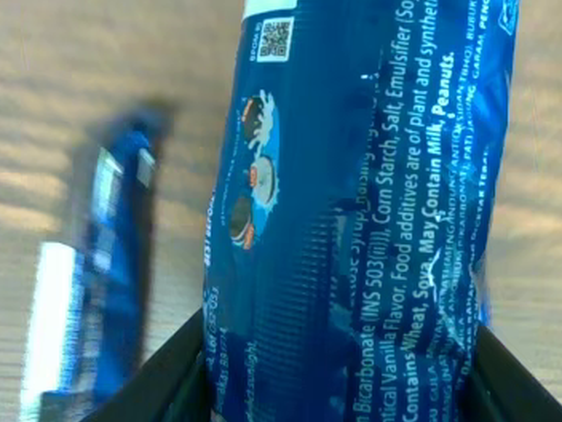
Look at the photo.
Input: what correction lines the end effector up with the blue packet seen at [353, 200]? horizontal and vertical
Options: 0.2 in right / 1.5 in down | 0.2 in right / 1.5 in up
Output: 0.2 in right / 1.5 in up
Input: Guess how far the blue packet seen at [353, 200] is from the lens.
Options: 3.9 in | 1.1 in | 1.7 in | 2.5 in
Output: 2.5 in
